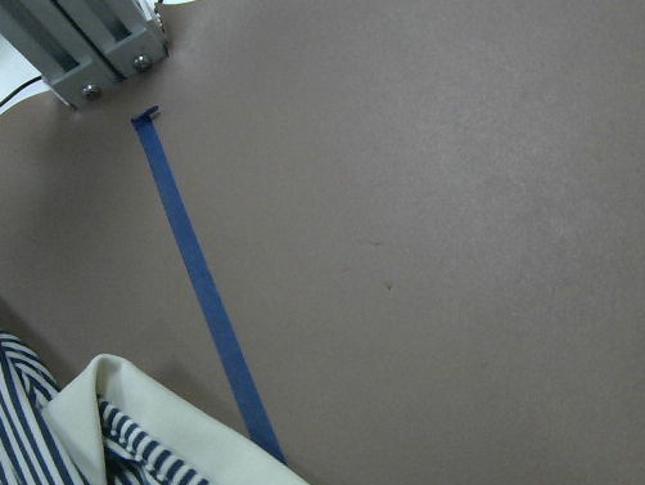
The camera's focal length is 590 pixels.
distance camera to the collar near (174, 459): 23.6 cm
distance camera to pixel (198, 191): 30.2 cm
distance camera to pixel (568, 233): 23.9 cm
